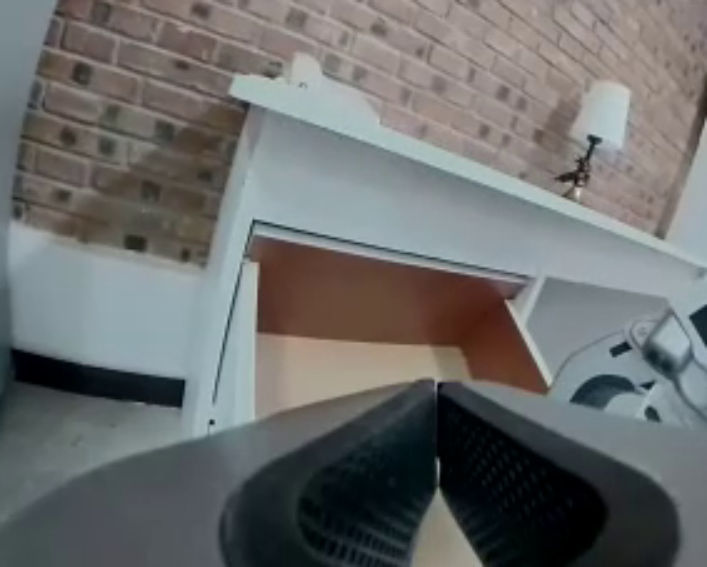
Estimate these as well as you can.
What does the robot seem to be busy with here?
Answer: Opening or closing a drawer
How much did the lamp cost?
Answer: I can't tell the lamp's price from a photo.
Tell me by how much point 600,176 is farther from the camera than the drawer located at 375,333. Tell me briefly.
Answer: 0.675 metres, approximately.
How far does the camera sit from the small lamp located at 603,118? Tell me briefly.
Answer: About 0.801 metres.
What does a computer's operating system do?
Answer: It manages the computer's hardware and lets other programs run on it.
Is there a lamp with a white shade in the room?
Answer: Yes, there is.
